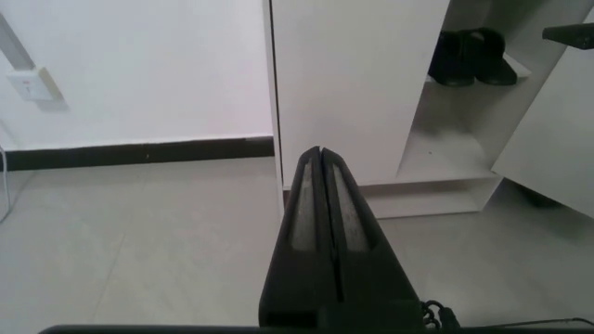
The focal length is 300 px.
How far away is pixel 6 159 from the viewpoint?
2.370 feet

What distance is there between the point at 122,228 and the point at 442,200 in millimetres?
698

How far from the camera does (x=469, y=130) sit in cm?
65.2

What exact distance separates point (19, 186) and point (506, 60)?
1051 millimetres

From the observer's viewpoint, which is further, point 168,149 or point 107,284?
point 168,149

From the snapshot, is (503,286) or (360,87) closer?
(360,87)

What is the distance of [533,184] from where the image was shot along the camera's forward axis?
53.8 centimetres

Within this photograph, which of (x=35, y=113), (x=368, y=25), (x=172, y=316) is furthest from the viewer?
(x=35, y=113)

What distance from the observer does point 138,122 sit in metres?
0.696

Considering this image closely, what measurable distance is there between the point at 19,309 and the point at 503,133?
914 mm

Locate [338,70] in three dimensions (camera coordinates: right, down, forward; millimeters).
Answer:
(58, -137, 414)

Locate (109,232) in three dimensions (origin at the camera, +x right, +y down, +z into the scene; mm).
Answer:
(-390, 132, 630)

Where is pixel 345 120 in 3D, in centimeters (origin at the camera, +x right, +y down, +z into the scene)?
(7.8, -7.7, 47.1)

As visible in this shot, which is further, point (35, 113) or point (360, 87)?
point (35, 113)

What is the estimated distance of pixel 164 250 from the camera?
60.1 centimetres

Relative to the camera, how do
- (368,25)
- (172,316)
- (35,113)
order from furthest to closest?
(35,113) > (172,316) > (368,25)

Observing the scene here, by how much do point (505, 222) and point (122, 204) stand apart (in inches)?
33.63

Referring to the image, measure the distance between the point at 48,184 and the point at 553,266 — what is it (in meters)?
1.117

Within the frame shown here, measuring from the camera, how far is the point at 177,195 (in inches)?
27.39

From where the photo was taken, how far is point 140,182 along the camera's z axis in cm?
72.3

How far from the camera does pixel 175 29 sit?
57.9 centimetres

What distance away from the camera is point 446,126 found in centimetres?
66.5

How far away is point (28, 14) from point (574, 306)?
1109 mm
